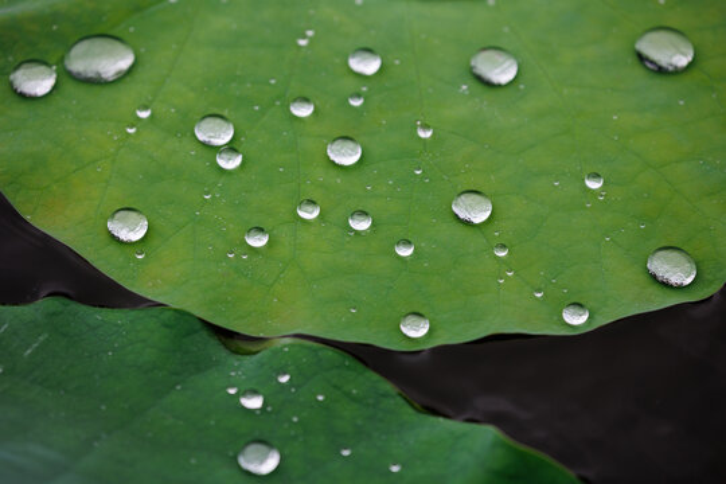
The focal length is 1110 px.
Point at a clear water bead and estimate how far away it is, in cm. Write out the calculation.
Location: (100, 59)
Opposite edges: (65, 62), (133, 55)
Apparent span = sqrt((133 - 65)^2 + (62 - 55)^2) = 68 px
Physical span: about 1.6 cm
Depth = focal length * physical span / apparent span = 1110 * 1.6 / 68 = 26.1 cm
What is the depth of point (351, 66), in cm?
26.0
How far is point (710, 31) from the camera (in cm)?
26.6
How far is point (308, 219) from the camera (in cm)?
24.8
